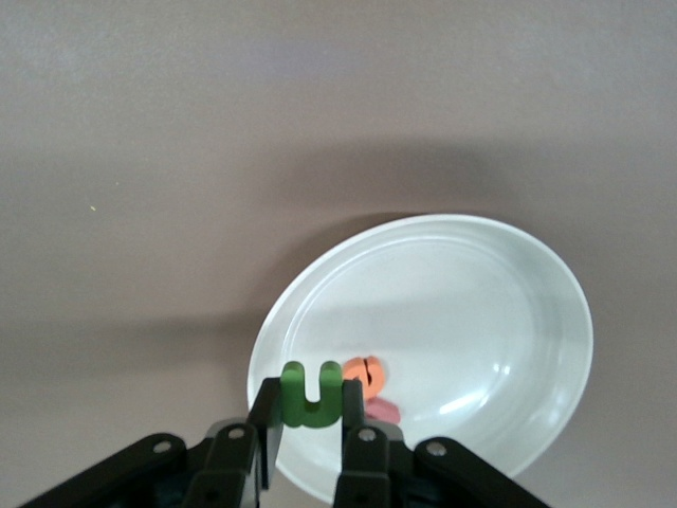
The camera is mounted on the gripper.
Question: checking depth order, the surface at (616, 326) or the surface at (240, 155) nearer the camera?
Answer: The surface at (240, 155)

Question: closer one? the surface at (624, 378) / the surface at (170, 79)
Answer: The surface at (170, 79)

Question: Check if the surface at (150, 36) is closer to camera than the surface at (178, 350). Write 1 for yes and 0 for no.
Answer: 1

Question: camera to the surface at (52, 240) distance pls
Answer: 20 cm

